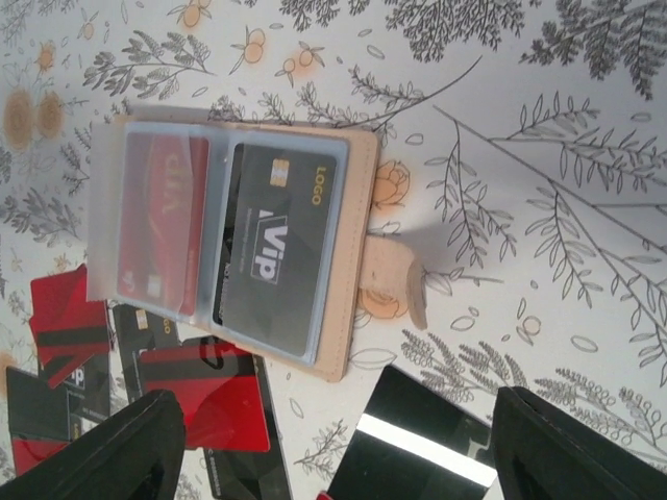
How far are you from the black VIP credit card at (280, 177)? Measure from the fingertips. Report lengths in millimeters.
The gap is 119 millimeters.
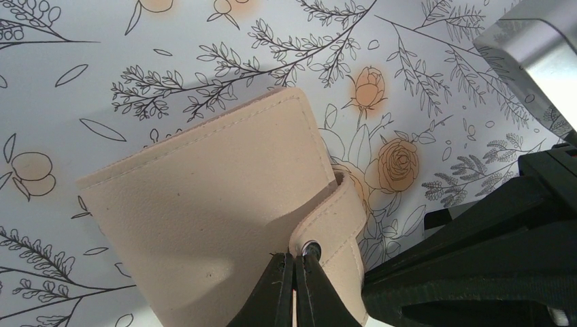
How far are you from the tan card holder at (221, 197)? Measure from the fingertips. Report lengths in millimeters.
The gap is 33 millimeters.
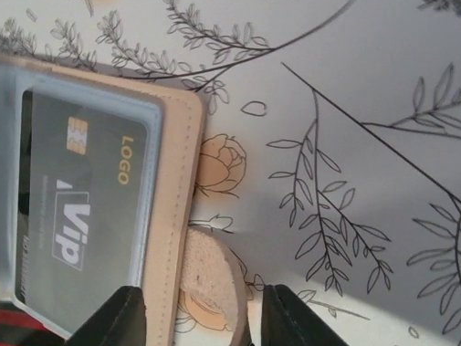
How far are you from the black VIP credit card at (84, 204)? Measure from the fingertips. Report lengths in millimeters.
The gap is 58 millimeters.
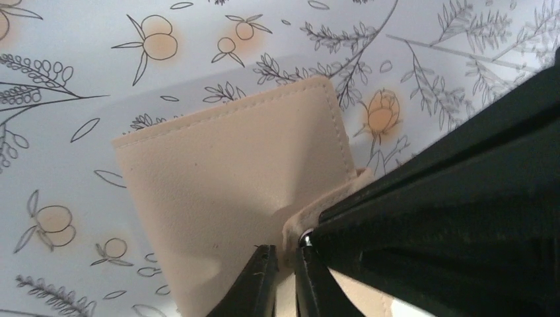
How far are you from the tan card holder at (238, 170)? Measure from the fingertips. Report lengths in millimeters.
The gap is 34 millimeters.
